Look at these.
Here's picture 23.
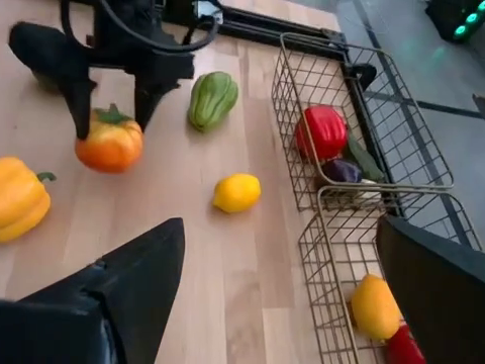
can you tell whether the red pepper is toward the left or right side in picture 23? right
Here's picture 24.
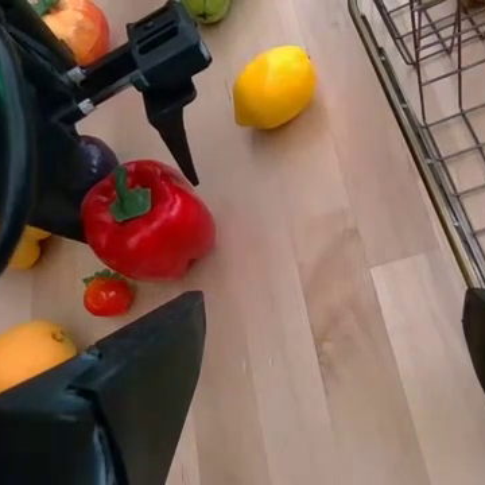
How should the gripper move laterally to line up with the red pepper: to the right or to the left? left
